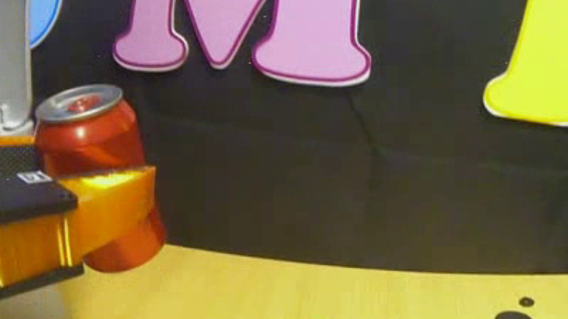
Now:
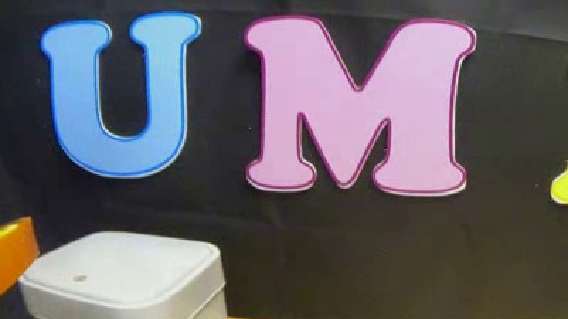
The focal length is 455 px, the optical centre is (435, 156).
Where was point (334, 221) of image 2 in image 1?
[206, 113]
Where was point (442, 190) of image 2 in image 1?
[339, 79]
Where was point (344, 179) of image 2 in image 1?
[219, 57]
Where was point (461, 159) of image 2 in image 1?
[365, 40]
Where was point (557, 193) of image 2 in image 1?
[491, 101]
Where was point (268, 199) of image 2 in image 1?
[134, 81]
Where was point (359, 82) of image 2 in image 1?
out of view
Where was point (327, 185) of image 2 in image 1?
[199, 63]
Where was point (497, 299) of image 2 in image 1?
[405, 236]
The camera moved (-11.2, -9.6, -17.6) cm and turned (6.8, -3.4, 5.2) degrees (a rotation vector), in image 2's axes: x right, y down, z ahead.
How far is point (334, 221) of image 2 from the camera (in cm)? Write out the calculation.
Match in image 1: (206, 113)
Lens distortion: too large to triangulate
Depth by eye ≈ 76.3 cm
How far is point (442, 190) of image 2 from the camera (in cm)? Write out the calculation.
Match in image 1: (339, 79)
Lens distortion: too large to triangulate
Depth by eye ≈ 77.2 cm
